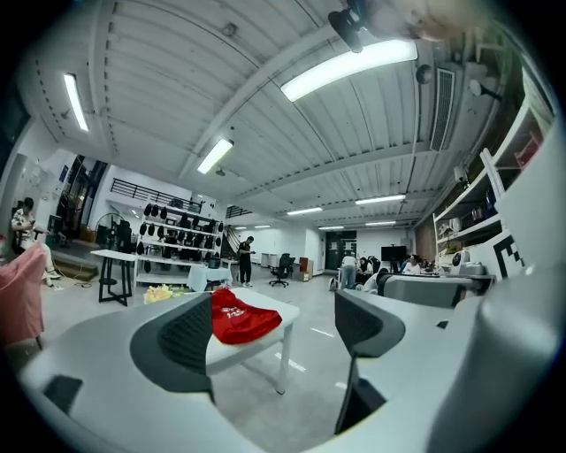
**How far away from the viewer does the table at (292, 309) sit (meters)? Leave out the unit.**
0.80

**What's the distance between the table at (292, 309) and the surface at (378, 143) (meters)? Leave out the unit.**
2.60

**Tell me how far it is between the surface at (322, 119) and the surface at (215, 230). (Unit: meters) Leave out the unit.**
3.49

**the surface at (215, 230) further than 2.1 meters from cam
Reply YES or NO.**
YES

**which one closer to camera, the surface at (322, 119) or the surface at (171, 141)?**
surface at (322, 119)

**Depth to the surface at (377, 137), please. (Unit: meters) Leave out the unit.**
1.58

